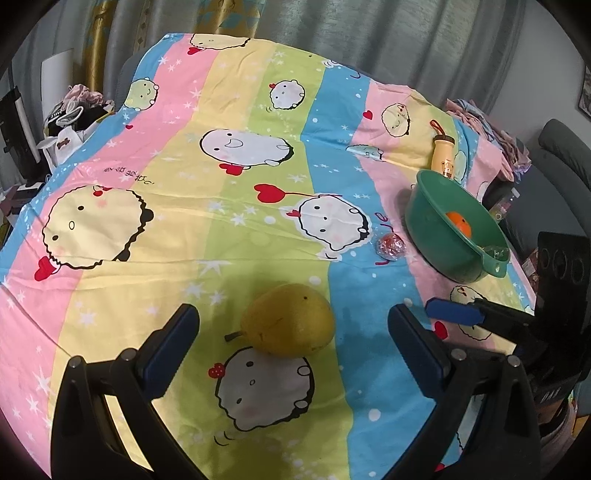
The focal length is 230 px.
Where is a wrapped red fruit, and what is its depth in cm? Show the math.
Location: (390, 246)
Edges: (382, 235), (398, 258)
Size in the image = √((398 − 382)² + (258 − 235)²) = 28 px
Real size ≈ 3.3 cm
Depth = focal length × real size ÷ size in the image = 230 × 3.3 ÷ 28 = 27.1 cm
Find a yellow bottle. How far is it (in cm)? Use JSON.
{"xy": [443, 151], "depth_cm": 47.4}
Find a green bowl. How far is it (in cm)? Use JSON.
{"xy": [425, 214], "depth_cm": 26.1}
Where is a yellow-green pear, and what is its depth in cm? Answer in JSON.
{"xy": [289, 320], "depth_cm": 13.6}
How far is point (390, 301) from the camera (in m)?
0.22
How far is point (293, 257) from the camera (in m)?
0.23
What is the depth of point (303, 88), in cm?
41.8
